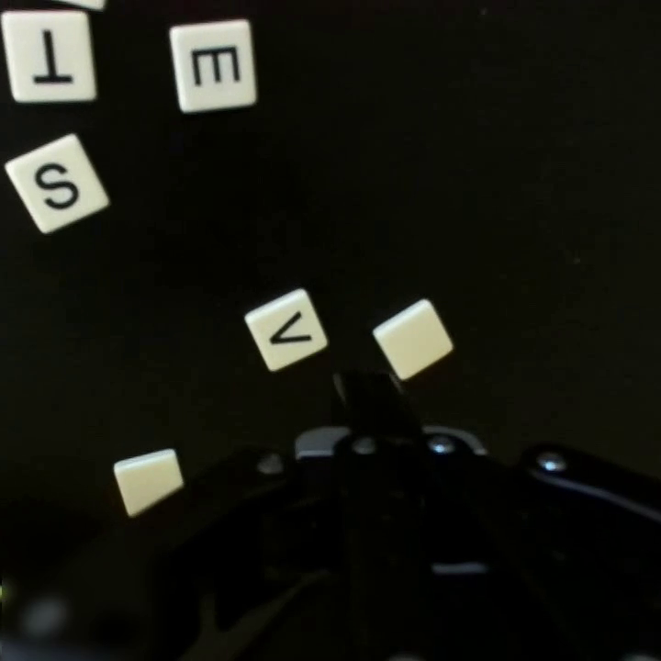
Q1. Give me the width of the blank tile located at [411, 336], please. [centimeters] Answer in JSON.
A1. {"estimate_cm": 1.9}

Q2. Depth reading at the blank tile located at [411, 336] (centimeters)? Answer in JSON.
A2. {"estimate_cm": 20.3}

